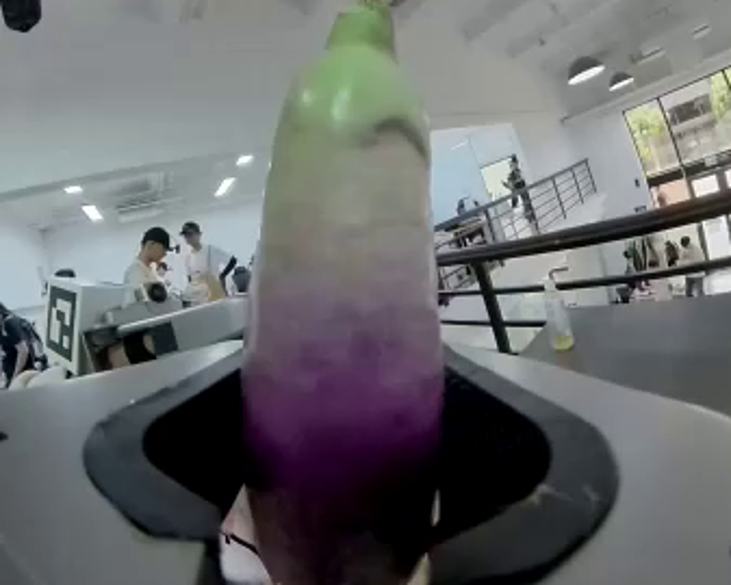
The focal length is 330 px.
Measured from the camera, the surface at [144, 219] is 585cm away.
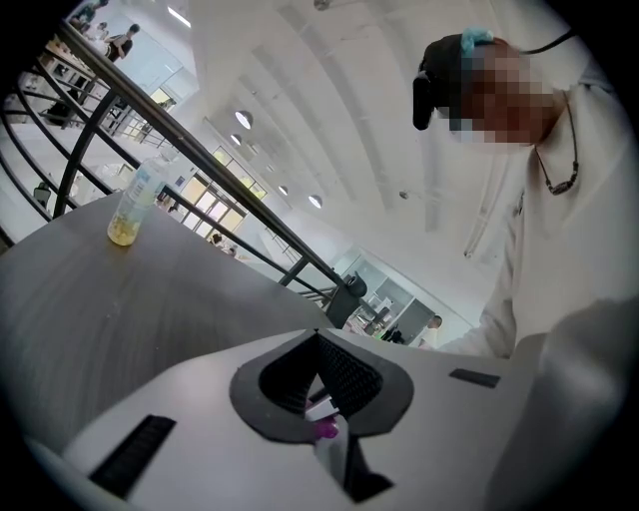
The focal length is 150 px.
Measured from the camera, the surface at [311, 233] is 614cm away.
